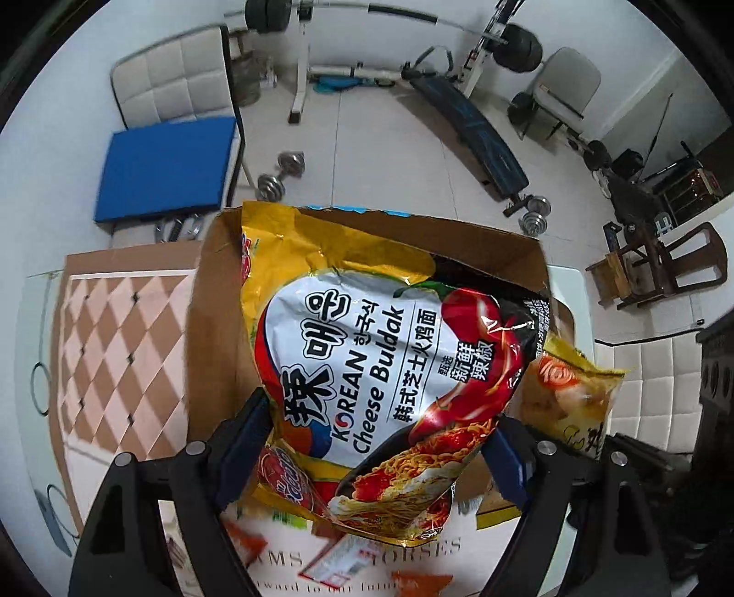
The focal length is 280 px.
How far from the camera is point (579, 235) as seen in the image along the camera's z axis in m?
1.40

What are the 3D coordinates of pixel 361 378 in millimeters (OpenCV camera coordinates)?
(-2, 21, 86)

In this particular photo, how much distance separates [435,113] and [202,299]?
6.041ft

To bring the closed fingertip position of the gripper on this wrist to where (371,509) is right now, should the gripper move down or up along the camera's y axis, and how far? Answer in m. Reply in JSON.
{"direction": "down", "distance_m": 0.049}

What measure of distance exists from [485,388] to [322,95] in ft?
6.17

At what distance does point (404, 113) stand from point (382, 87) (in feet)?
1.03

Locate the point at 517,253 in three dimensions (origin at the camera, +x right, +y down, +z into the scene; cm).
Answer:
(16.9, -6.7, 28.6)

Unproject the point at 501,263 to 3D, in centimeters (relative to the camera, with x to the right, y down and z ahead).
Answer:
(16.3, -5.9, 31.6)

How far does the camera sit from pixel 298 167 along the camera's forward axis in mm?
1105

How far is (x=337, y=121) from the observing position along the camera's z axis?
1294 millimetres

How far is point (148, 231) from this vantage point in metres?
0.58

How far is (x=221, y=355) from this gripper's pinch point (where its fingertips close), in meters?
0.18

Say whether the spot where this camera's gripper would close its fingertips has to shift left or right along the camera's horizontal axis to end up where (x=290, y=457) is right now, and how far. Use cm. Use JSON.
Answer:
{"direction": "left", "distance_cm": 3.2}

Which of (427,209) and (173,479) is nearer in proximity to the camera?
(173,479)

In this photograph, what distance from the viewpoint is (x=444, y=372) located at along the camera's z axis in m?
0.08

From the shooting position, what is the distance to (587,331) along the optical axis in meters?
0.38

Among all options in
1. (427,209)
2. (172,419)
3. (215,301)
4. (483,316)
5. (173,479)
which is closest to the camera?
(173,479)

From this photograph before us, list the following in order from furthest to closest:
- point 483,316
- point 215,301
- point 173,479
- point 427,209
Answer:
point 427,209, point 215,301, point 483,316, point 173,479

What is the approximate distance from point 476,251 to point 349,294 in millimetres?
246

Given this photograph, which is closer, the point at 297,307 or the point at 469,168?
the point at 297,307

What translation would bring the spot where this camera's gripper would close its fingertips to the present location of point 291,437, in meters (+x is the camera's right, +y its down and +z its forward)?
(-0.029, 0.013, -0.034)

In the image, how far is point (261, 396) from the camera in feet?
0.34

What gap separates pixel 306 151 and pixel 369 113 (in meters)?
0.49

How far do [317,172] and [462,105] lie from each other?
0.92m

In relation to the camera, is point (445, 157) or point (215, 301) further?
point (445, 157)

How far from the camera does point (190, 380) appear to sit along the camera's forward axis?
181 millimetres

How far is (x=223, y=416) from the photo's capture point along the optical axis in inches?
9.14
